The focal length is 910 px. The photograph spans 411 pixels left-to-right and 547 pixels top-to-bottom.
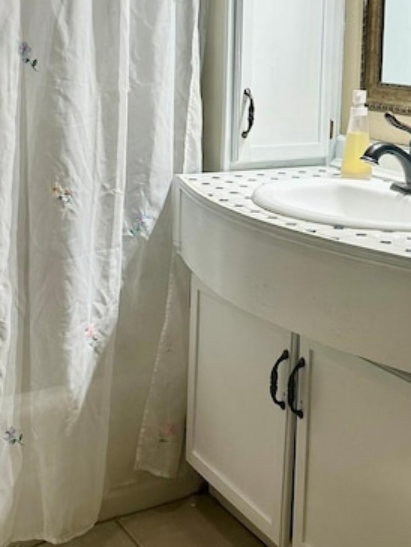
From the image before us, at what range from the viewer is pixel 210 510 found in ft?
7.95

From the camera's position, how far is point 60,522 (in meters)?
2.25

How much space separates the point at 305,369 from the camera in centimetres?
187

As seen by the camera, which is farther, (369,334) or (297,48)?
(297,48)

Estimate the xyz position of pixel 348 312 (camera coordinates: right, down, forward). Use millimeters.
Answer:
(252, 68, 1612)

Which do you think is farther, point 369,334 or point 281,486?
point 281,486

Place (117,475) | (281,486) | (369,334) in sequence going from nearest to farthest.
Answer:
(369,334) → (281,486) → (117,475)

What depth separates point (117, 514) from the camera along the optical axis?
240 cm

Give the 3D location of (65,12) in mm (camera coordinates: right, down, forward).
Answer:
(-304, -562, 1945)

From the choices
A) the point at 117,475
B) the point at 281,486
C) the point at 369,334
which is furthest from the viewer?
the point at 117,475

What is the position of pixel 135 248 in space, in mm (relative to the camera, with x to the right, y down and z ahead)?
(-165, -63, 2209)

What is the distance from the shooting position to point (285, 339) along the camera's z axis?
1.90m

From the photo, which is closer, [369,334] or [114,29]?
[369,334]

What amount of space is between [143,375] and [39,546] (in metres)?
0.45

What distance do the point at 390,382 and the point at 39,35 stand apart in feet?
3.39

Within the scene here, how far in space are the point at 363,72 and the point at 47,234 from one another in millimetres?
873

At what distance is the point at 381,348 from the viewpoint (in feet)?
5.14

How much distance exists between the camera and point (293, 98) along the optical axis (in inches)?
89.2

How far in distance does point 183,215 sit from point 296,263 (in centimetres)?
53

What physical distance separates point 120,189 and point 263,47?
500 mm

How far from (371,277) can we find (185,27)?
0.92 metres

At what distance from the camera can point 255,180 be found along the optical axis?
7.12ft

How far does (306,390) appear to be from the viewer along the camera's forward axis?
6.14 ft
